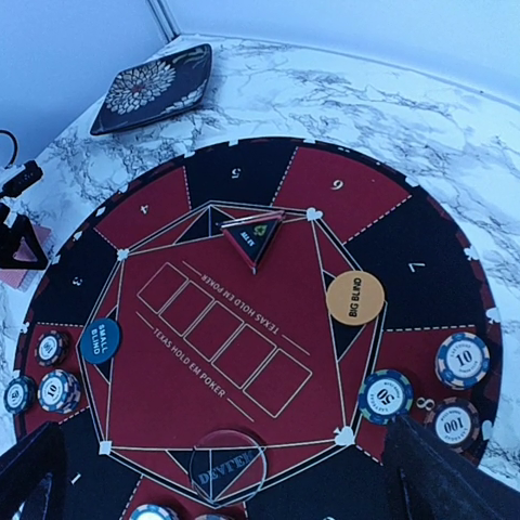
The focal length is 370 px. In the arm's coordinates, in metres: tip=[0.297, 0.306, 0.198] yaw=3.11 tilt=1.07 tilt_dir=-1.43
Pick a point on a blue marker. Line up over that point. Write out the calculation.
Blue marker: at (101, 339)
Spot straight below the gripper: (303, 463)
Offset right in the picture ≈ -0.186 m
Offset up in the picture ≈ 0.121 m
Picture right, in the arm's axes = (cos(yaw), sin(yaw)) = (cos(3.11), sin(3.11)) = (-1.000, 0.032)
Picture up, in the arm's axes = (-sin(yaw), cos(yaw)) = (-0.032, -1.000)
Move = offset right · picture right + offset up · picture up = -0.186 · (-1.000, 0.032) + 0.121 · (-0.032, -1.000) = (0.182, -0.127) m
Goal = tip + move = (0.297, 0.306) + (0.182, -0.127) = (0.479, 0.179) m
Length of the move = √(0.182² + (-0.127)²) = 0.222 m
Lined up to begin with (within 0.02 m)? 0.222 ≥ 0.02, so no
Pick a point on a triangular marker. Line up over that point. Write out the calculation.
Triangular marker: at (251, 238)
Spot straight below the gripper: (303, 463)
Offset right in the picture ≈ -0.028 m
Offset up in the picture ≈ 0.203 m
Picture right, in the arm's axes = (cos(yaw), sin(yaw)) = (cos(3.11), sin(3.11)) = (-1.000, 0.032)
Picture up, in the arm's axes = (-sin(yaw), cos(yaw)) = (-0.032, -1.000)
Move = offset right · picture right + offset up · picture up = -0.028 · (-1.000, 0.032) + 0.203 · (-0.032, -1.000) = (0.022, -0.204) m
Goal = tip + move = (0.297, 0.306) + (0.022, -0.204) = (0.319, 0.102) m
Length of the move = √(0.022² + (-0.204)²) = 0.205 m
Lined up to begin with (within 0.02 m)? 0.205 ≥ 0.02, so no
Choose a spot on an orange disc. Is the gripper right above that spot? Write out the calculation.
Orange disc: at (355, 298)
Spot straight below the gripper: (303, 463)
Offset right in the picture ≈ 0.055 m
Offset up in the picture ≈ 0.125 m
Picture right, in the arm's axes = (cos(yaw), sin(yaw)) = (cos(3.11), sin(3.11)) = (-1.000, 0.032)
Picture up, in the arm's axes = (-sin(yaw), cos(yaw)) = (-0.032, -1.000)
Move = offset right · picture right + offset up · picture up = 0.055 · (-1.000, 0.032) + 0.125 · (-0.032, -1.000) = (-0.059, -0.123) m
Goal = tip + move = (0.297, 0.306) + (-0.059, -0.123) = (0.238, 0.183) m
Length of the move = √((-0.059)² + (-0.123)²) = 0.136 m
Lined up (within 0.02 m)? 0.136 ≥ 0.02, so no
